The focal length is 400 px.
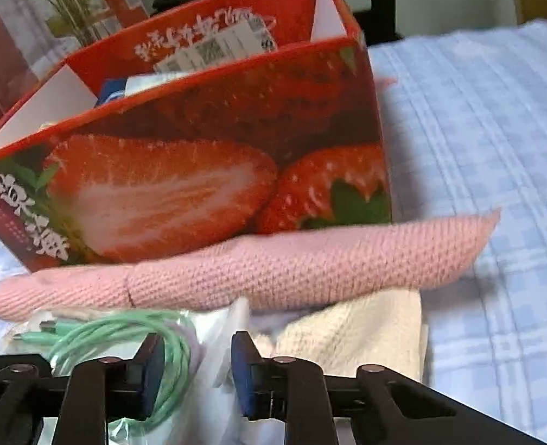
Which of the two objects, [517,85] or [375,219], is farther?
[517,85]

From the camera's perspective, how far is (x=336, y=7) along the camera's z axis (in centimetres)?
22.4

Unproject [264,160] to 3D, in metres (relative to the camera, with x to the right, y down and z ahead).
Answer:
(-0.004, -0.033, 0.214)

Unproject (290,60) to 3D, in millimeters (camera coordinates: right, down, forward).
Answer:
(10, -73, 173)

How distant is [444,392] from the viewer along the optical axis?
0.163 meters

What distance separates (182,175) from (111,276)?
3.10 inches

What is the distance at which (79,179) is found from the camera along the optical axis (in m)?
0.229

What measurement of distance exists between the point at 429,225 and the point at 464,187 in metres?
0.093

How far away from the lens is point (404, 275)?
179mm

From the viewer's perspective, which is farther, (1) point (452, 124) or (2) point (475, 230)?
(1) point (452, 124)

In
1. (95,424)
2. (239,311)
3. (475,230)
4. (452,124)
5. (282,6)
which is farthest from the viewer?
(282,6)

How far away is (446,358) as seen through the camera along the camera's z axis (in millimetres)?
175

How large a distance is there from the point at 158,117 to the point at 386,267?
0.134m

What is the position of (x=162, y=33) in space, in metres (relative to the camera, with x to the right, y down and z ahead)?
(-0.105, -0.195, 0.372)

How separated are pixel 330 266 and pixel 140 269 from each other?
0.114 m

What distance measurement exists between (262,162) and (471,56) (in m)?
0.322

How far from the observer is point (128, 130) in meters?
0.204

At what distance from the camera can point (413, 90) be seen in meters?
0.358

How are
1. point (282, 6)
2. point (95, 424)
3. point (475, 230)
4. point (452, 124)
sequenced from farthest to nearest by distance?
point (282, 6)
point (452, 124)
point (475, 230)
point (95, 424)

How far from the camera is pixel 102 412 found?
0.213 ft

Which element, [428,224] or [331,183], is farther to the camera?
[331,183]

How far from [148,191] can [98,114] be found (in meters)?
0.057

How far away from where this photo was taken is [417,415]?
0.075 metres
